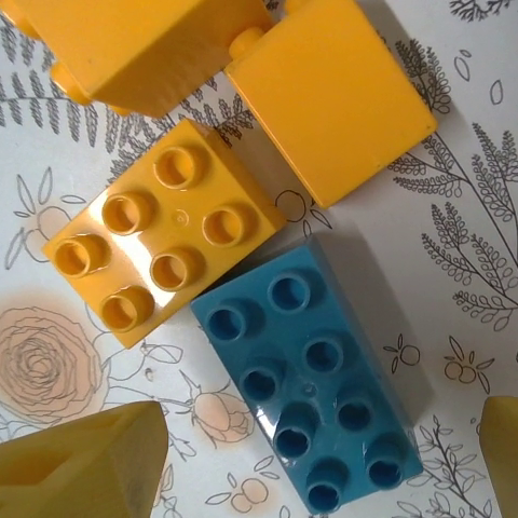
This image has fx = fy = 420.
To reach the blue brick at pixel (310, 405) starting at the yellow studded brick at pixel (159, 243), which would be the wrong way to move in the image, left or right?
left
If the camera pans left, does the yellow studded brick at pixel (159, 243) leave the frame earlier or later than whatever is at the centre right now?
later
